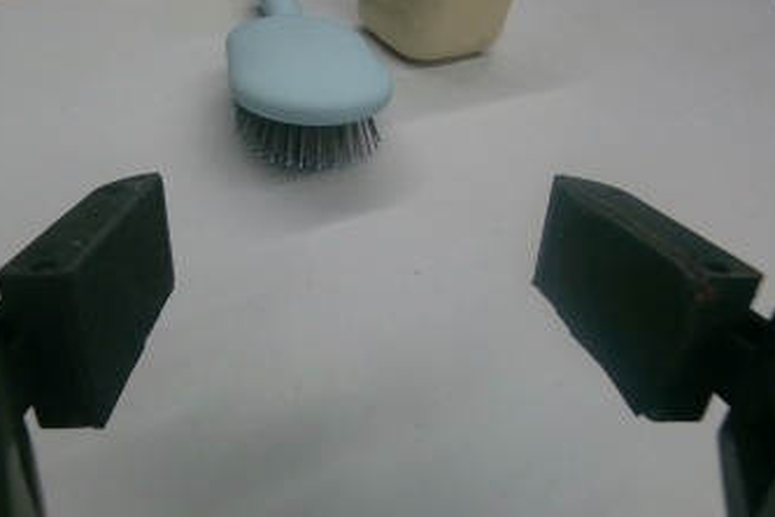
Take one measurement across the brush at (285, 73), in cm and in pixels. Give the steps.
Real size: about 9.0 cm
Endpoints: (237, 28), (370, 152)
Size in the image = sqrt((370 - 237)^2 + (152 - 28)^2) = 182 px
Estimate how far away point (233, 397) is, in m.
0.153
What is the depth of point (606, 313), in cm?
8.8
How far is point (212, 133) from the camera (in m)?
0.250
